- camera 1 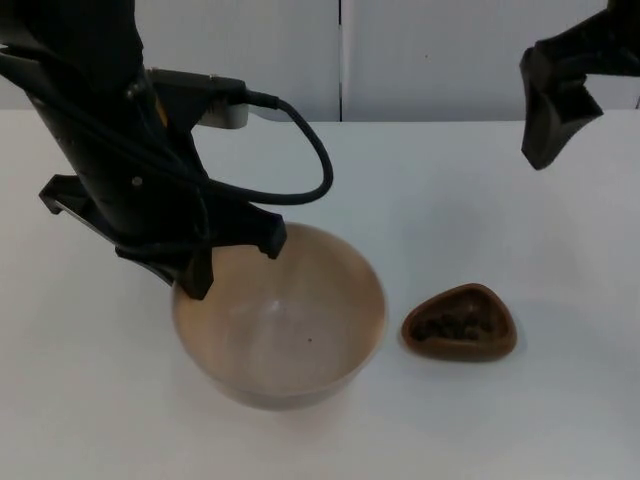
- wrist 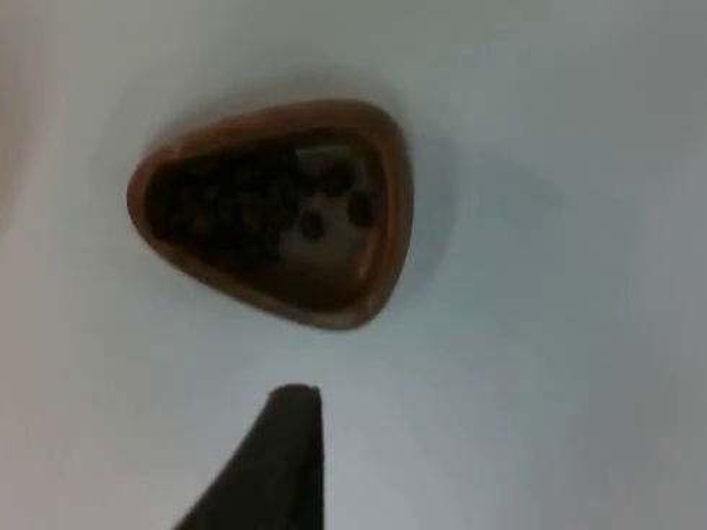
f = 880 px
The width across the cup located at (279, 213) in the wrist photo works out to 9.6 cm.
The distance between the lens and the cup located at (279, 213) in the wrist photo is 30.8 cm.
